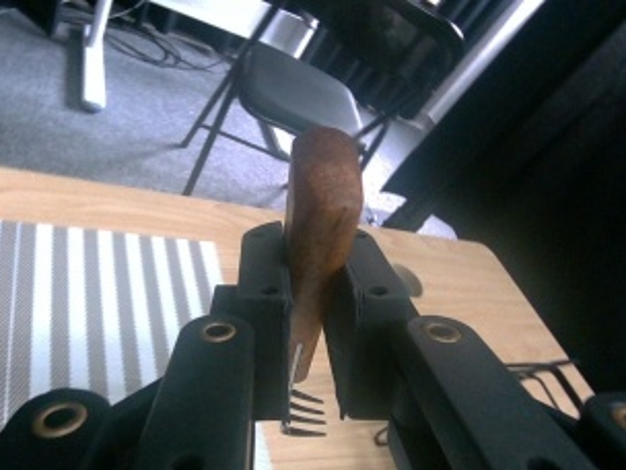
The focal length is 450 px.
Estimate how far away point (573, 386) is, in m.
0.55
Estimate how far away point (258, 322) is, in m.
0.08
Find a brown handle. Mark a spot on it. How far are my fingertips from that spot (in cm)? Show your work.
Where the fingertips would meet: at (299, 277), depth ≈ 11.4 cm
Brown handle: at (324, 203), depth ≈ 7.7 cm
Ahead = object depth − fingertip depth = 7.7 − 11.4 = -3.7 cm
Right of the fingertips ≈ 0.1 cm
Down from the fingertips ≈ -1.5 cm
Distance = √(ahead² + right² + down²) = √((-3.7)² + 0.1² + (-1.5)²) = 4.0 cm
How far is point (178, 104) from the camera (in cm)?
167.3
